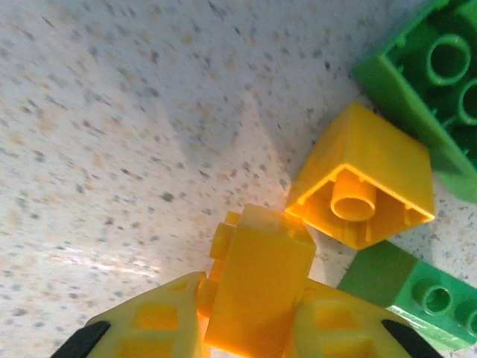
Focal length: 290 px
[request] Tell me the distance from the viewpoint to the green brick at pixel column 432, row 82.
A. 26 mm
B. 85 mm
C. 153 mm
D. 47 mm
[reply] B. 85 mm
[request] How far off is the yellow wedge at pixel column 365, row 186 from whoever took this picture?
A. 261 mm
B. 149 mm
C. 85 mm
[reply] C. 85 mm
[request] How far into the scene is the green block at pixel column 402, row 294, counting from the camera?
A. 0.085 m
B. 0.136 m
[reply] A. 0.085 m
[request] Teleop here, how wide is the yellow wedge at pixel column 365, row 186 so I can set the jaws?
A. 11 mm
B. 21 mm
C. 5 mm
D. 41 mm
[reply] D. 41 mm
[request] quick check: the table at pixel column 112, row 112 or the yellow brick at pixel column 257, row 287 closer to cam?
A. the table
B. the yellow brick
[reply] B. the yellow brick
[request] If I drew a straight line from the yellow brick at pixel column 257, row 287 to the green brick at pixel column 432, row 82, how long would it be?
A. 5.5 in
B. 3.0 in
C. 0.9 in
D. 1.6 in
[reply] B. 3.0 in
